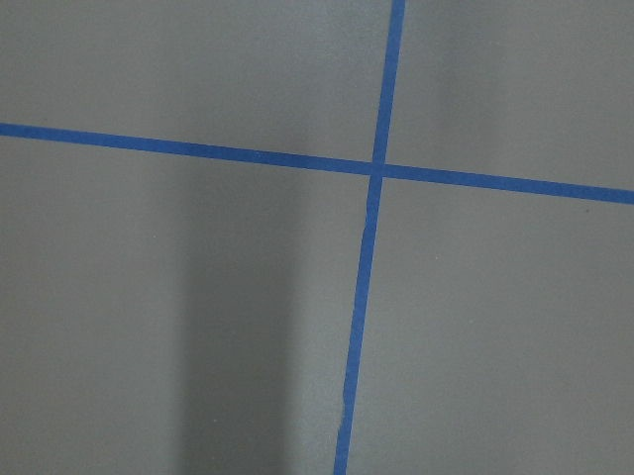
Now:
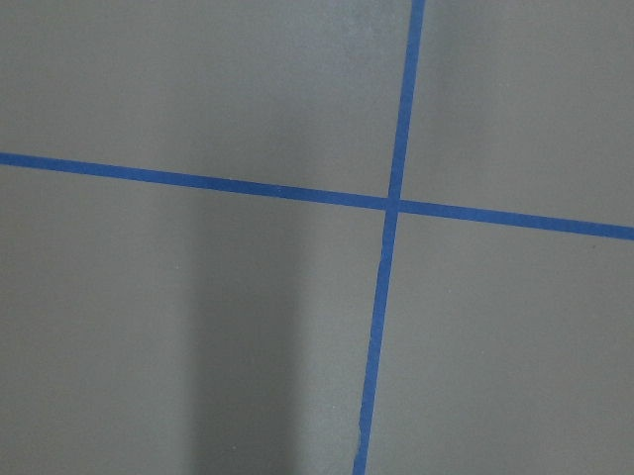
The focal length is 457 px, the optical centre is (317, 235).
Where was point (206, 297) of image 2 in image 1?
[188, 265]
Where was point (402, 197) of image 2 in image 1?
[387, 161]
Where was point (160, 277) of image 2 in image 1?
[142, 245]
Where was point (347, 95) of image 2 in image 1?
[330, 56]
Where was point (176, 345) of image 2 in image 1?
[158, 314]
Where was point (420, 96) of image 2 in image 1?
[406, 56]
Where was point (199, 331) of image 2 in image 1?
[181, 299]
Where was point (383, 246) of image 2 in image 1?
[368, 213]
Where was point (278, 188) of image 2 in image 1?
[260, 153]
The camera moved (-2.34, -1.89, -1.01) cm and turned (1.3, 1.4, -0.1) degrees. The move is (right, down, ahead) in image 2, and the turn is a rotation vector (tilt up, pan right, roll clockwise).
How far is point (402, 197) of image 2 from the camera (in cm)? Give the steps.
In image 1: (387, 161)
Lens distortion: small
With the camera's turn undone = (387, 161) rotated by (-1.3, -1.4, 0.1) degrees = (376, 172)
Shift in x = 376 − 402 = -26 px
Pixels from centre = 376 − 317 = 59 px
Depth = (focal length × move right − pixels from centre × move ahead) ÷ shift = (457 × (-2.34) − 59 × (-1.01)) ÷ (-26) = (-1069.38 − (-59.59)) ÷ (-26) = -1009.79 ÷ (-26) = 38.8 cm
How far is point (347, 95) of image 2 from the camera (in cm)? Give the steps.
In image 1: (330, 56)
Lens distortion: small
With the camera's turn undone = (330, 56) rotated by (-1.3, -1.4, 0.1) degrees = (319, 68)
Shift in x = 319 − 347 = -28 px
Pixels from centre = 319 − 317 = 2 px
Depth = (focal length × move right − pixels from centre × move ahead) ÷ shift = (457 × (-2.34) − 2 × (-1.01)) ÷ (-28) = (-1069.38 − (-2.02)) ÷ (-28) = -1067.36 ÷ (-28) = 38.1 cm
